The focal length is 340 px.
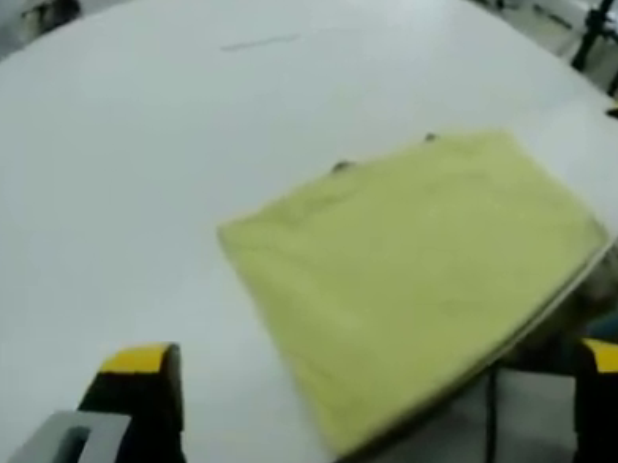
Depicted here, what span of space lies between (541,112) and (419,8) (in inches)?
17.60

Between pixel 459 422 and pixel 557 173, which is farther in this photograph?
pixel 557 173

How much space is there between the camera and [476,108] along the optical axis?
1.354 ft

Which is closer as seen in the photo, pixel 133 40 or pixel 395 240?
pixel 395 240

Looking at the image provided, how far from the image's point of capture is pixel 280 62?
47.2cm

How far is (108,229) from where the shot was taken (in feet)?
0.987

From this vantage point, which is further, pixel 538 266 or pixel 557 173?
pixel 557 173

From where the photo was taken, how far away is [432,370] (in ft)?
0.728

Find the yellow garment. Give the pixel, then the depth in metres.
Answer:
(410,271), 0.272 metres

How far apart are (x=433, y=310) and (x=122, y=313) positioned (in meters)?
0.262

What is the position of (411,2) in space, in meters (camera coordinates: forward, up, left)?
(0.685, 0.588, -0.238)

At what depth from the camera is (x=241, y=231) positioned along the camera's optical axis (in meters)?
0.298

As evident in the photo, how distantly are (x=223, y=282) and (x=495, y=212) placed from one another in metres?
0.269

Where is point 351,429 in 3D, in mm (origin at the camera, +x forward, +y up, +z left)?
(202, -137, -23)

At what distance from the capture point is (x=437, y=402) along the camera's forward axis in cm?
21.3

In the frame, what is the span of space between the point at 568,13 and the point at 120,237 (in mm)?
5254

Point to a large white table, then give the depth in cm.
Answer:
(94,136), 38.4 cm

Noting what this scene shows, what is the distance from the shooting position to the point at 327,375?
0.226 meters

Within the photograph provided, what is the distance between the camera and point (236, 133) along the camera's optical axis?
375 mm
